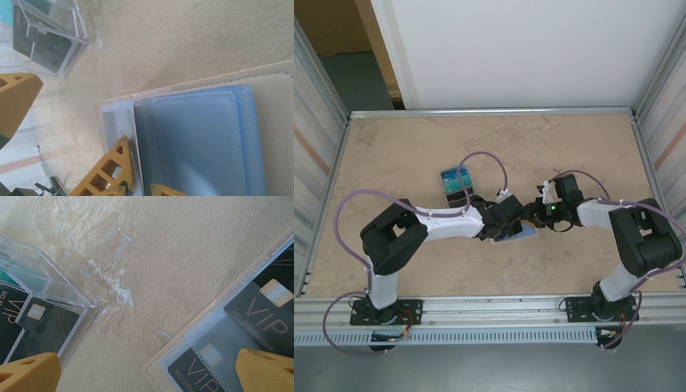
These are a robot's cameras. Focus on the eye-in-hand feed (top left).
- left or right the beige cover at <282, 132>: right
